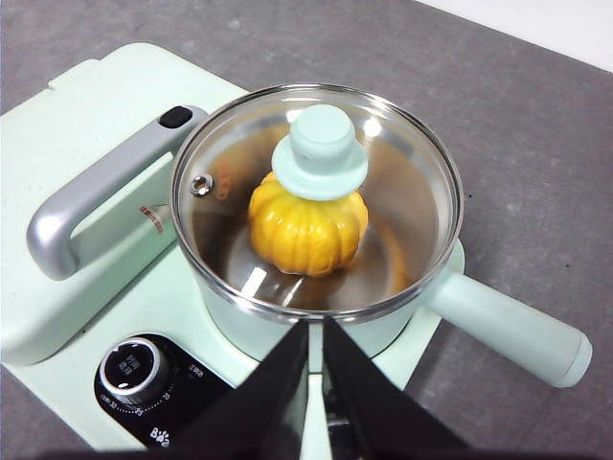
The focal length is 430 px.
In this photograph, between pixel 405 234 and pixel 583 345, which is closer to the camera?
pixel 583 345

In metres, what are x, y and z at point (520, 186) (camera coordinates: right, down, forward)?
(0.205, -0.042, 0.431)

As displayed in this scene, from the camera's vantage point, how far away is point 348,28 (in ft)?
1.88

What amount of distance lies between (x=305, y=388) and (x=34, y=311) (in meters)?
0.21

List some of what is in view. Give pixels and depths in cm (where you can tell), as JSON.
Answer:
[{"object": "seated clear glass lid", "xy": [317, 197]}, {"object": "glossy ribbed pumpkin", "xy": [309, 233], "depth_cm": 26.8}]

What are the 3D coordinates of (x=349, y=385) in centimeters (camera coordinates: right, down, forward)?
(0.7, 3.0, 8.4)

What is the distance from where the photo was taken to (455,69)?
0.53 meters

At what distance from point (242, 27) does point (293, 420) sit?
0.56 meters

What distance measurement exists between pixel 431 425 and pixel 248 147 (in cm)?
23.0

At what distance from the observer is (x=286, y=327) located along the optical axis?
0.20 meters

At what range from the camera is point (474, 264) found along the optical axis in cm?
37.9

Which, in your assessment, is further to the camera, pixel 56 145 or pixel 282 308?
pixel 56 145

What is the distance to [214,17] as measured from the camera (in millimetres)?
569

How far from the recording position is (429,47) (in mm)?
556

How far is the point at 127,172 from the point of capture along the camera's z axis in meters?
0.26

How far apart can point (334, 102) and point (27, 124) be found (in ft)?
0.78

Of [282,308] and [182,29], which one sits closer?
[282,308]

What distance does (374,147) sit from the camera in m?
0.27
